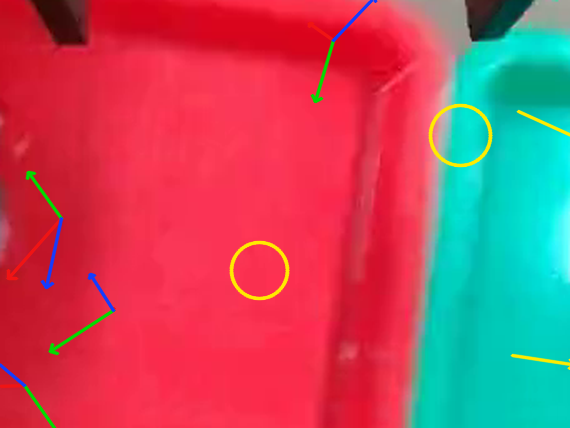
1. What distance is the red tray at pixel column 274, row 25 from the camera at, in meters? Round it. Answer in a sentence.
Seen from the camera, the red tray at pixel column 274, row 25 lies at a depth of 0.30 m.
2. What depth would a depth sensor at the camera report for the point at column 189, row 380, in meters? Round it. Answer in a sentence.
Along the camera's viewing axis, the point at column 189, row 380 is 0.29 m out.
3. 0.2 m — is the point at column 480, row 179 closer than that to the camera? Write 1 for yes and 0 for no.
0
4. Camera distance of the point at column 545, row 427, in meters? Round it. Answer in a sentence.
From where the picture was taken, the point at column 545, row 427 is about 0.30 m away.
